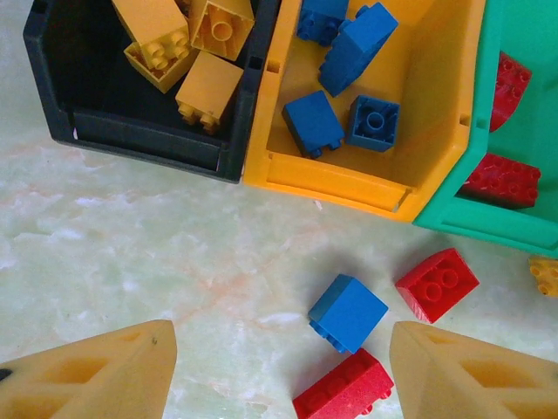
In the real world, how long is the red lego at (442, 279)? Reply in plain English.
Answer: Best guess, 2.0 in.
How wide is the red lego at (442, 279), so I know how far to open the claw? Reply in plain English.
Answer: 1.4 in, roughly.
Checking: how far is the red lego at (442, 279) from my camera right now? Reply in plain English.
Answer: That's 9.7 in.
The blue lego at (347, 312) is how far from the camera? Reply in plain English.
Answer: Roughly 8.7 in.
